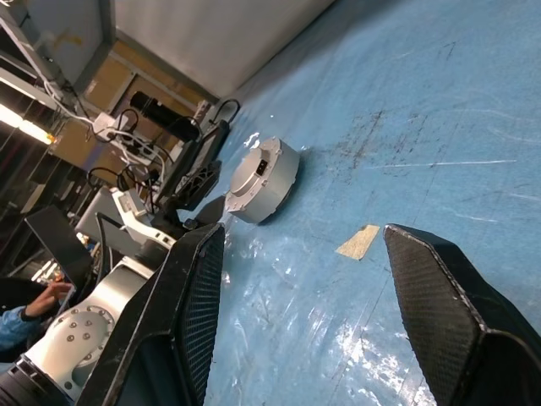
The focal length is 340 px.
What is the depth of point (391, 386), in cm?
15.0
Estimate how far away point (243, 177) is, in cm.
33.2
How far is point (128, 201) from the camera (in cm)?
31.5
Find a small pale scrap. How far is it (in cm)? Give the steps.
Position in the image: (356, 247)
Edges: (346, 256), (380, 227)
Size in the image = √((380 − 346)² + (256 − 227)²) = 45 px
Real size ≈ 2.8 cm
Distance = focal length × real size / size in the image = 340 × 2.8 / 45 = 21.2 cm
